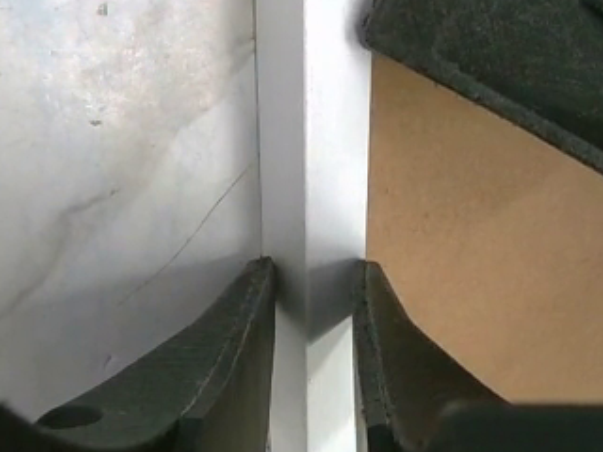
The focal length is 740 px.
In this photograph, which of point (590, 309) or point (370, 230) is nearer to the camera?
point (370, 230)

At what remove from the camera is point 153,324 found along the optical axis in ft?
0.467

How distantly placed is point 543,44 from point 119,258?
0.266ft

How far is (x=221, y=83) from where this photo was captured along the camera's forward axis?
0.430 ft

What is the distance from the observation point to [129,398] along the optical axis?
0.082 m

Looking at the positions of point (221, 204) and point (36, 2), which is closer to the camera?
point (36, 2)

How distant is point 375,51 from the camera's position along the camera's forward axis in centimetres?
12.4

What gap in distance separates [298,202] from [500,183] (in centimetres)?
6.5

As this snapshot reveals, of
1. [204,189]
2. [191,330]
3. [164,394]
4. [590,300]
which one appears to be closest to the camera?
[164,394]

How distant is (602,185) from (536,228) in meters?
0.030

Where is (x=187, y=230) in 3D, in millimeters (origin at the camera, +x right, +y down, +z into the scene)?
(-21, 1, 139)

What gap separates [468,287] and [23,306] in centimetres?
10.7

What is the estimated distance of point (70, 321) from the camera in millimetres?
131

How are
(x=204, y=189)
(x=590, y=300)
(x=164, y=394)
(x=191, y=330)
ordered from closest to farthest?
1. (x=164, y=394)
2. (x=191, y=330)
3. (x=204, y=189)
4. (x=590, y=300)

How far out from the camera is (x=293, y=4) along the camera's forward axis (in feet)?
0.393

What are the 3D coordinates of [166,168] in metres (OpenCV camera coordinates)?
(-0.024, -0.010, 0.131)

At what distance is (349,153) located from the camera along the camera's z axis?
0.136m

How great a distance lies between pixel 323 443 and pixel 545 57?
0.094m

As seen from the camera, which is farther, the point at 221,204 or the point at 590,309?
the point at 590,309

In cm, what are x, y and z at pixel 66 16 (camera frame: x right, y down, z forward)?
(-3.5, -3.2, 11.1)

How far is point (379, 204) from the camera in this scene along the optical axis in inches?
6.10

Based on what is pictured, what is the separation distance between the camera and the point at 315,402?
0.156m

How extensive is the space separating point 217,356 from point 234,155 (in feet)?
0.169
